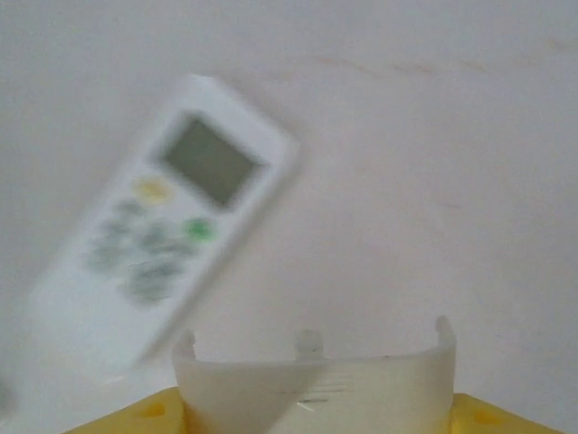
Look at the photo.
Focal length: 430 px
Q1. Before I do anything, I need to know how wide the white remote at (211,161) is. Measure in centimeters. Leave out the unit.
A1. 5.6

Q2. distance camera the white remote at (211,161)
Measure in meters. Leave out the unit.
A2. 0.179

